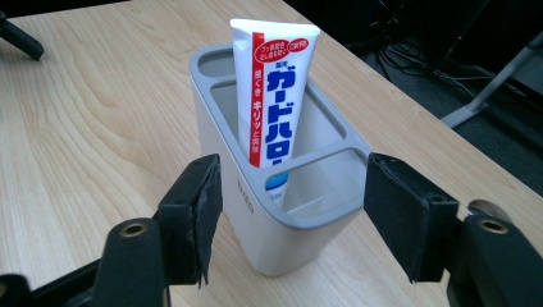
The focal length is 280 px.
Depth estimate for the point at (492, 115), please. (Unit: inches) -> 61 inches
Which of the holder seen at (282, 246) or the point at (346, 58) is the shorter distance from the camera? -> the holder seen at (282, 246)
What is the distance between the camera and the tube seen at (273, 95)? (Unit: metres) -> 0.16 metres
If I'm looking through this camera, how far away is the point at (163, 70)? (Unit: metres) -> 0.35 metres
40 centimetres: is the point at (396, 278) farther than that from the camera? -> nope
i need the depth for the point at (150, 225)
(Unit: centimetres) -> 6 centimetres
